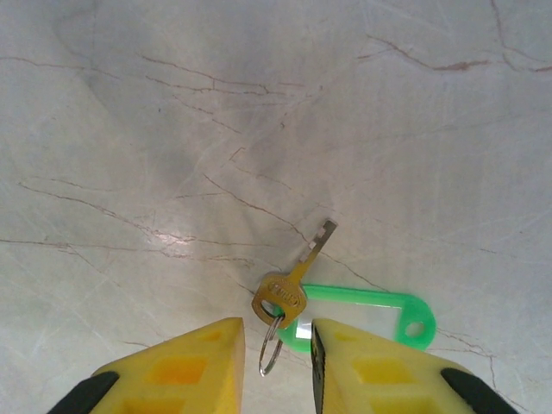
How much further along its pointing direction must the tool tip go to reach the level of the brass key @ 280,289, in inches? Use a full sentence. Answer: The forward distance from the fingertips along the gripper's axis to the brass key @ 280,289 is 0.4 in.
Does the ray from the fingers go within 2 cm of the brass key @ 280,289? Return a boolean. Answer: true
